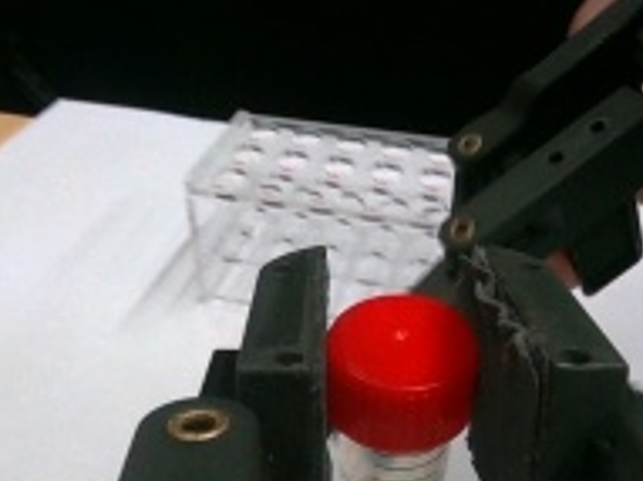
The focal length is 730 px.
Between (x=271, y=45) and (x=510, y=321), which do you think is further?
(x=271, y=45)

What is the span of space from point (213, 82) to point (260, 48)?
0.12 m

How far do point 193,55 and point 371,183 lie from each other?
871 mm

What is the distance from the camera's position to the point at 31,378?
34.5cm

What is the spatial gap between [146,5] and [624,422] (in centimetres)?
118.0

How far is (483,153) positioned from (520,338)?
9.4 cm

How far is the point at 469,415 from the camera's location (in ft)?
0.30

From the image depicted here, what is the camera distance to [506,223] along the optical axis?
15.2 centimetres

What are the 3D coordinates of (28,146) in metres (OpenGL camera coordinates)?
(-0.211, 0.067, -0.535)

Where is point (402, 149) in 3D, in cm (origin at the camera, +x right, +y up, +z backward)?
(3.9, 4.3, -35.7)

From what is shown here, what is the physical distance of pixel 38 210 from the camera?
466 millimetres

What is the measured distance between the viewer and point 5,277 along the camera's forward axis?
0.41 meters

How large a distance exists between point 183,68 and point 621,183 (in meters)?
1.09

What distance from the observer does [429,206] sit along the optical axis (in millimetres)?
331

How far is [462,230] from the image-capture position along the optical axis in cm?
15.6

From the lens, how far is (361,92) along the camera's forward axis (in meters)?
1.03

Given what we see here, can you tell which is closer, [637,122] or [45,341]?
[637,122]

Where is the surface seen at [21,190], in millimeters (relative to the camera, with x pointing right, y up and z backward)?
(-197, 33, -486)

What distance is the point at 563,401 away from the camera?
2.85 inches

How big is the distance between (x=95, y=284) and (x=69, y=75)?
1.04 meters

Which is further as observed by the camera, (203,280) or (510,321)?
(203,280)

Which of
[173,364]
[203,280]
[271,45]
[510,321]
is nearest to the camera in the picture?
[510,321]

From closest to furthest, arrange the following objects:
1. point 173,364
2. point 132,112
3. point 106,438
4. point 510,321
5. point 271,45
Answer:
point 510,321 → point 106,438 → point 173,364 → point 132,112 → point 271,45
